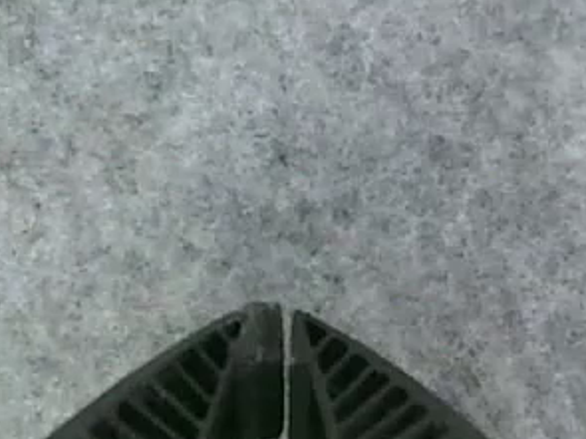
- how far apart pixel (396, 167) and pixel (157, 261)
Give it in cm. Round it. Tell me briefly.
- Straight-line distance, pixel (396, 167) to pixel (157, 261): 4 cm.
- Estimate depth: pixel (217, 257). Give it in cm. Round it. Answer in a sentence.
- From the viewpoint of this photo, pixel (217, 257) is 14 cm away.
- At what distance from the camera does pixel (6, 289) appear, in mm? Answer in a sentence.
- Pixel (6, 289) sits 142 mm from the camera.
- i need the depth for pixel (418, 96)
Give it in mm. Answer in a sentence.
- Seen from the camera, pixel (418, 96) lies at a depth of 140 mm.
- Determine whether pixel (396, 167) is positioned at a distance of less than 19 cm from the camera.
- yes
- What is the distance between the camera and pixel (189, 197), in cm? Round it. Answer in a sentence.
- Pixel (189, 197) lies at roughly 14 cm from the camera.
